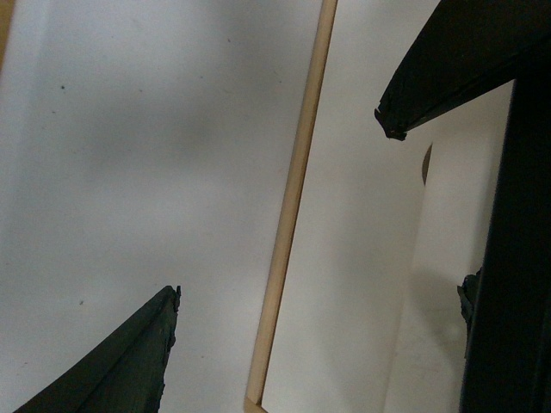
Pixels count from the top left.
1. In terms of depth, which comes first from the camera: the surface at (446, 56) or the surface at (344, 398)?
The surface at (446, 56)
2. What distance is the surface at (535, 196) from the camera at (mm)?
63 millimeters
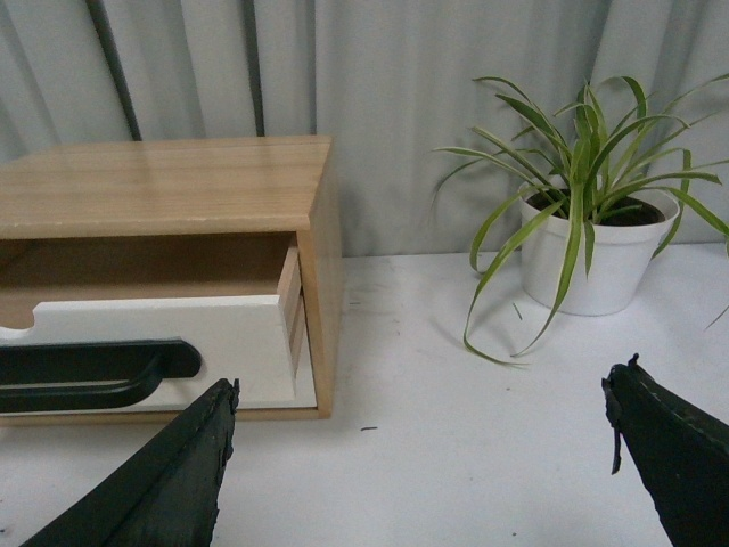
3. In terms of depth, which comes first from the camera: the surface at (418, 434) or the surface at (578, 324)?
The surface at (418, 434)
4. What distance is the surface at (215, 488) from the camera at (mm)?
91 millimeters
